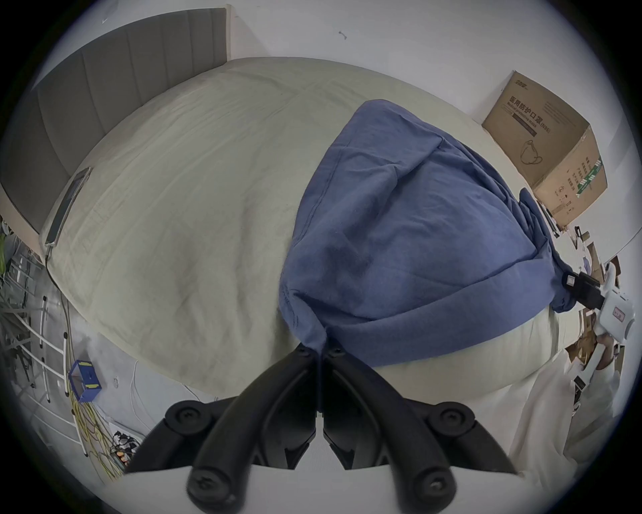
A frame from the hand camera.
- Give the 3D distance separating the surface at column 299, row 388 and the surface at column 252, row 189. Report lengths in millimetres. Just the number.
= 160
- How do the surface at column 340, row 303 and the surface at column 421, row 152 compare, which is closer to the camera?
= surface at column 340, row 303
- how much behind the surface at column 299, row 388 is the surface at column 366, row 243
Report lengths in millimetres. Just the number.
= 81
